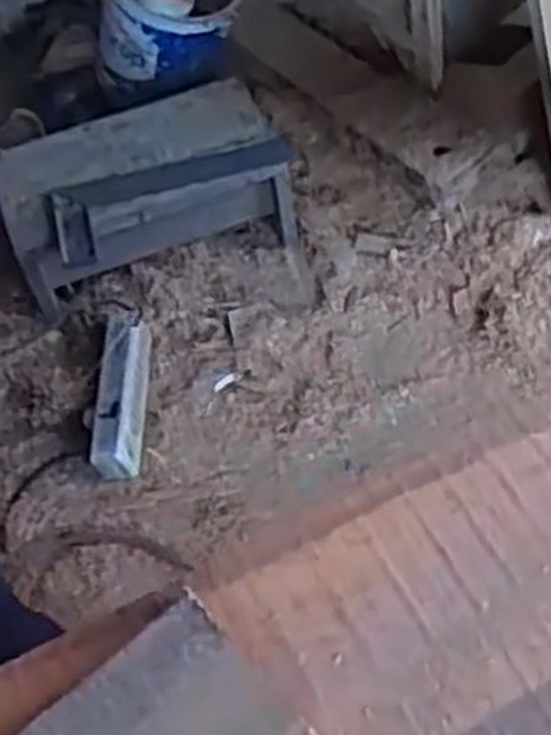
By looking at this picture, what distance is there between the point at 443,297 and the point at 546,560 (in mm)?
796

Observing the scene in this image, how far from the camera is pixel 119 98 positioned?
1.591 meters

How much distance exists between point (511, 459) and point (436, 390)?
24.95 inches

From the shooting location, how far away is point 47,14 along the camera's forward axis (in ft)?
5.876

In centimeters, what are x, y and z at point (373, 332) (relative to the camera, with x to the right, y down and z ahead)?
(13.6, -4.9, 140.1)

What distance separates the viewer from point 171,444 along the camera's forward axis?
1.336 metres

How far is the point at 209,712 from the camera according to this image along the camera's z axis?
584 mm

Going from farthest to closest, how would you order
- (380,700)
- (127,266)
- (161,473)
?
1. (127,266)
2. (161,473)
3. (380,700)

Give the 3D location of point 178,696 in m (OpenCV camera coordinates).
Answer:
(-0.055, 0.191, 0.595)

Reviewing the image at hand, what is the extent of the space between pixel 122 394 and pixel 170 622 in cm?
73.8

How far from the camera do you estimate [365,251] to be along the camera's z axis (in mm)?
1458

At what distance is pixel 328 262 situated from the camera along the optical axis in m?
1.464

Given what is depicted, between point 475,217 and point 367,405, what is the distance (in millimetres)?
327

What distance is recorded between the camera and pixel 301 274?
4.822 feet

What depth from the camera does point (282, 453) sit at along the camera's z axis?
1.297 metres

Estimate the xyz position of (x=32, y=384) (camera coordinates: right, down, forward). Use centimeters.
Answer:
(-32.6, 2.3, 140.6)

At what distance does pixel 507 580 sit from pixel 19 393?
3.017 feet

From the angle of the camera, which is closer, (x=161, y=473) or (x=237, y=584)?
(x=237, y=584)

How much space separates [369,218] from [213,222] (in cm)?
24.9

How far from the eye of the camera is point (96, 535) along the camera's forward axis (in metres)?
1.271

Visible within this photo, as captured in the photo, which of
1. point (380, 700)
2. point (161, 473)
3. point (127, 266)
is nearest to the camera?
point (380, 700)
